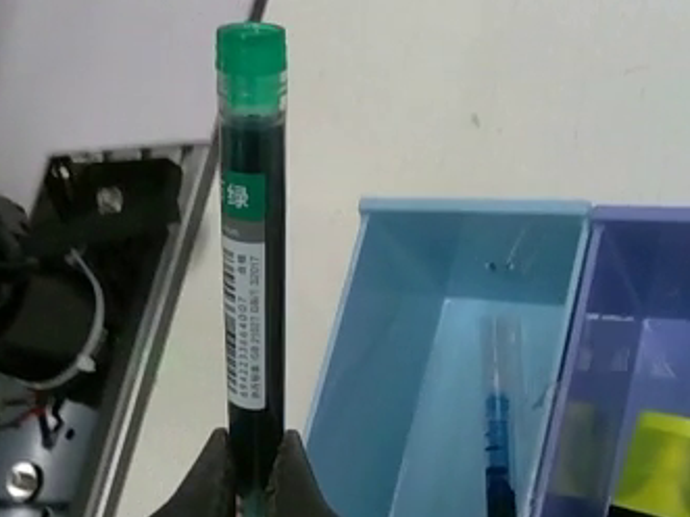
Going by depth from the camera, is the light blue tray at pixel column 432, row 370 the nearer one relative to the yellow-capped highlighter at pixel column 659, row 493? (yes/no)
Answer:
no
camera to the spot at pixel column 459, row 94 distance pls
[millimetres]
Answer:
Approximately 366 mm.
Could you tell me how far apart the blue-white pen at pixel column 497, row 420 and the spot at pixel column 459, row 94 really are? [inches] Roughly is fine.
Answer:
Roughly 6 in in a straight line.
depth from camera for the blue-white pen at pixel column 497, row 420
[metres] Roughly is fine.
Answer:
It's roughly 0.29 m from the lens.
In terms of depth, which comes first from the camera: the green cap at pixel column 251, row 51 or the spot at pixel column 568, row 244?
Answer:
the green cap at pixel column 251, row 51
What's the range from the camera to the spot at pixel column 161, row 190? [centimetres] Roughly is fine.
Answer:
I'd estimate 42 cm.
